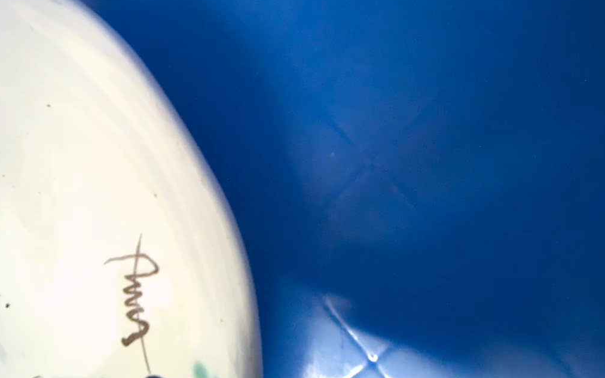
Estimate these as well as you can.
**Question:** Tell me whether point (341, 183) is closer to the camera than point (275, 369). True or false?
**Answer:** true

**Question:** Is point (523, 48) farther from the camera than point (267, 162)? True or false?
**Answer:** false

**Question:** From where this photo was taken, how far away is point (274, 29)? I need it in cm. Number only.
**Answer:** 9.9

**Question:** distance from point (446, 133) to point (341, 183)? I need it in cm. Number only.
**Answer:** 2.6

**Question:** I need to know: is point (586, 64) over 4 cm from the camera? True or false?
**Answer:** true

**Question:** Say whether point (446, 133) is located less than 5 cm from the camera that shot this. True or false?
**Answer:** false

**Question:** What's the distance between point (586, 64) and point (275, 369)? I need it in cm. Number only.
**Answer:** 10.4

